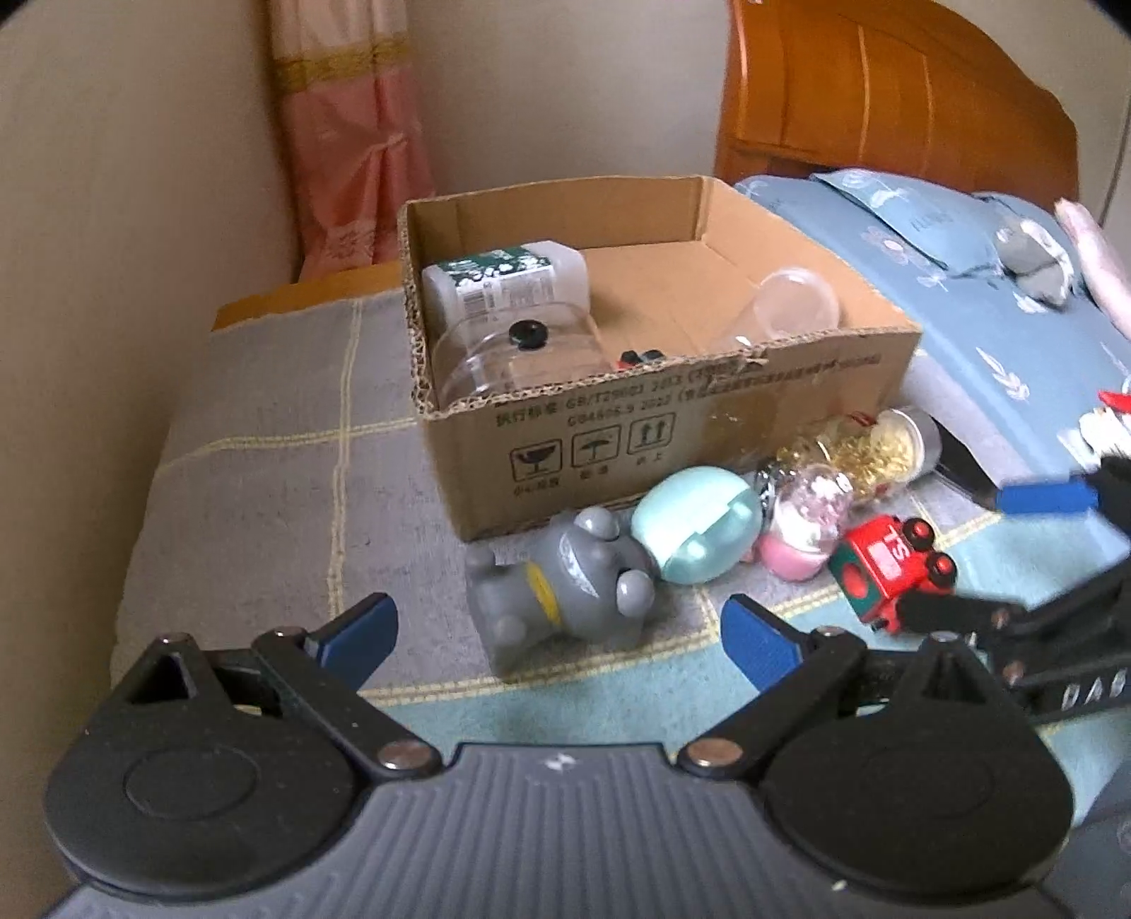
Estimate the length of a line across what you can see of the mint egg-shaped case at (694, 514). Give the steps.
Real span: about 4.8 cm
Edges: (668, 477), (732, 568)
Apparent span = sqrt((732 - 668)^2 + (568 - 477)^2) = 111 px
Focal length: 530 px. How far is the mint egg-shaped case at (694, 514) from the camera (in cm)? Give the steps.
Depth = focal length * real span / apparent span = 530 * 4.8 / 111 = 22.9 cm
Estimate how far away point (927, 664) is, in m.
0.072
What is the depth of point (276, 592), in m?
0.208
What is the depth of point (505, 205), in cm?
35.5
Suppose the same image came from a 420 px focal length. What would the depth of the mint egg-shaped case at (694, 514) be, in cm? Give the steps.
Depth = focal length * real span / apparent span = 420 * 4.8 / 111 = 18.2 cm
